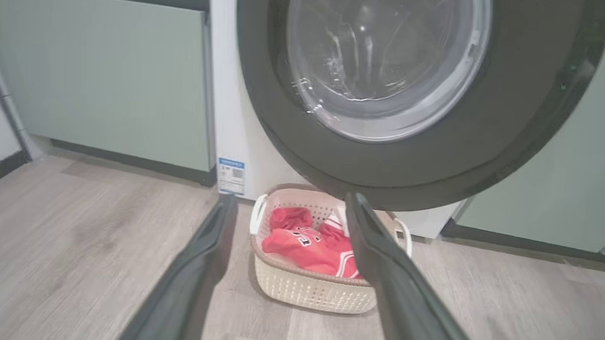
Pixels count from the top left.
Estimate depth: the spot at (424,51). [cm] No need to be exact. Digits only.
52
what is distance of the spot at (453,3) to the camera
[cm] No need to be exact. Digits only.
46
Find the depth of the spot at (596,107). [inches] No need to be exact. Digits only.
20
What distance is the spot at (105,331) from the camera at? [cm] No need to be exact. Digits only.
47
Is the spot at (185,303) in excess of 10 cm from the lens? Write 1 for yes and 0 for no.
0
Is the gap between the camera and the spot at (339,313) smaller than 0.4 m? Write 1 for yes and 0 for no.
0
